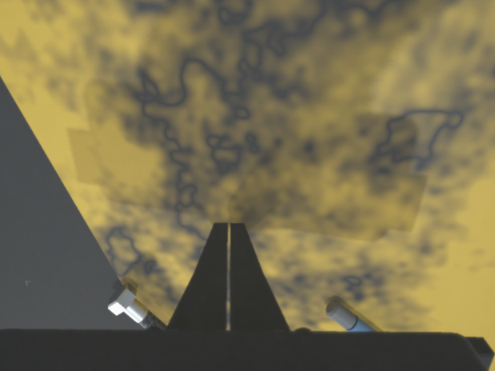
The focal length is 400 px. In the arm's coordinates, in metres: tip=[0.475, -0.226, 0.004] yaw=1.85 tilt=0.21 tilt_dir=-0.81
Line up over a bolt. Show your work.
Bolt: pixel (133, 307)
Spot straight below the gripper: (230, 227)
Gap right in the image ≈ -0.045 m
Gap up in the image ≈ -0.047 m
Image right, in the arm's axes = (cos(yaw), sin(yaw)) = (cos(1.85), sin(1.85)) = (-0.276, 0.961)
Image up, in the arm's axes = (-sin(yaw), cos(yaw)) = (-0.961, -0.276)
Move = gap right · image right + gap up · image up = -0.045 · (-0.276, 0.961) + (-0.047) · (-0.961, -0.276) = (0.058, -0.030) m
Goal = tip + move = (0.475, -0.226) + (0.058, -0.030) = (0.533, -0.256) m
Length of the move = √(0.058² + (-0.030)²) = 0.065 m
Lined up before the move (within 0.02 m)? 0.065 ≥ 0.02, so no
